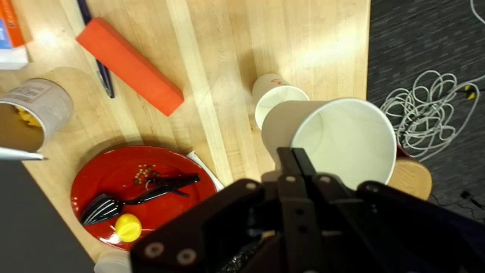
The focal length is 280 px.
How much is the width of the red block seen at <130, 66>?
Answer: 0.043 meters.
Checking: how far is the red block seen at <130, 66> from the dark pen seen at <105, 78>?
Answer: 0.064 meters.
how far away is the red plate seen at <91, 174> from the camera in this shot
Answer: 0.464 meters.
